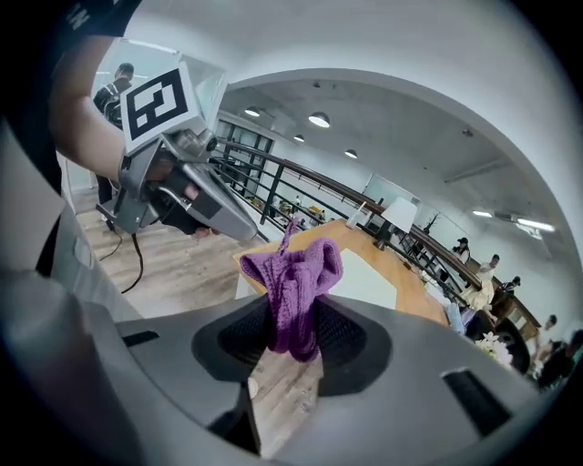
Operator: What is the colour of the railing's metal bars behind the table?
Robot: The metal bars of the railing are black.
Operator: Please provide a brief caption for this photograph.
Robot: Gripper holding a bunched cloth indoors
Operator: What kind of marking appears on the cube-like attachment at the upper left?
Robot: A black-and-white square fiducial marker
Operator: Tell me if the point at (395, 274) is nearer to the camera than 2 m.
Robot: yes
Operator: How far is the purple cloth at (297, 282) from me, looking through this camera?
Robot: around 0.09 m
